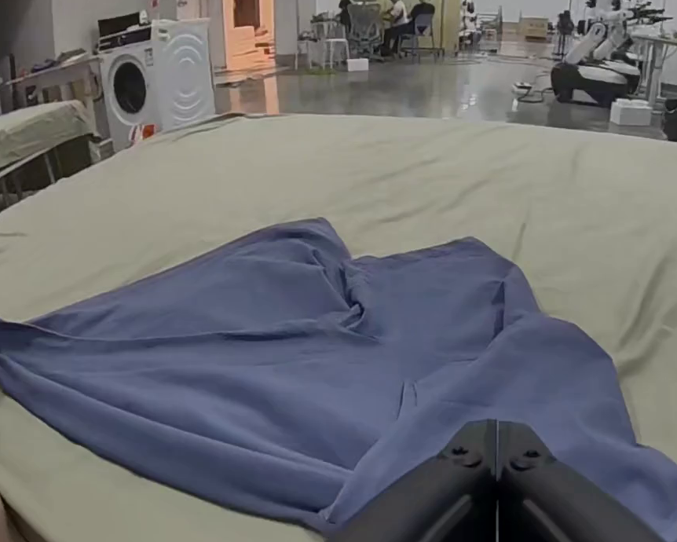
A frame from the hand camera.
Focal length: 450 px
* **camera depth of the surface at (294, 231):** 0.577 m
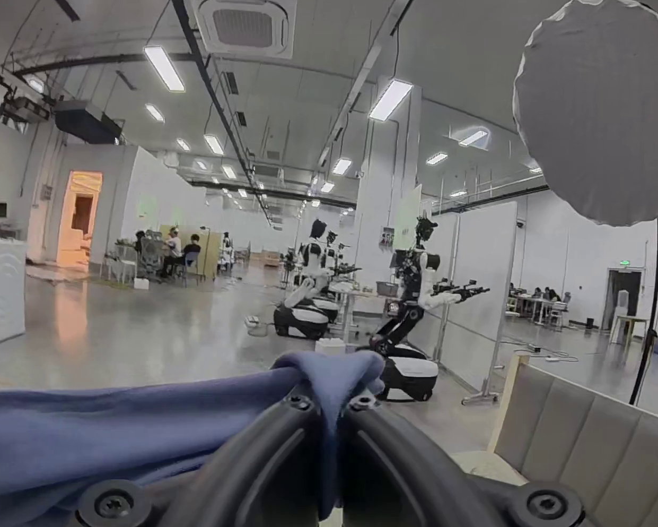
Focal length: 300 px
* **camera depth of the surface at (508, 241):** 2.336 m
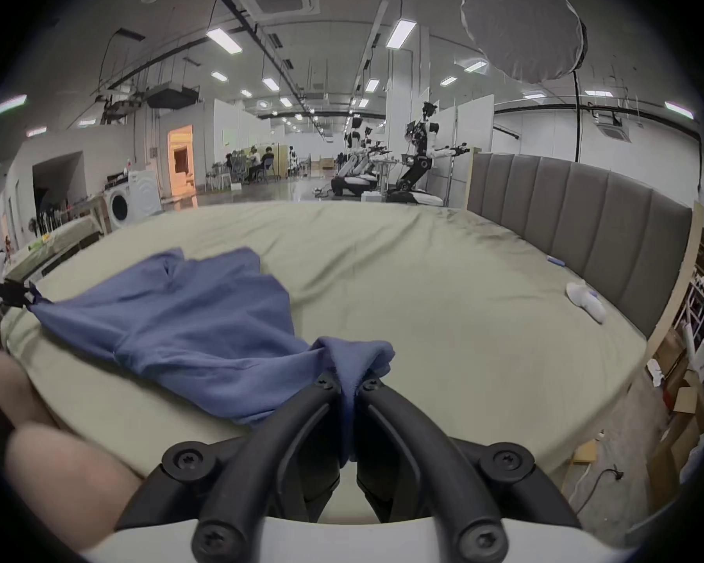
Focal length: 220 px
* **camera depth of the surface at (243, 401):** 0.127 m
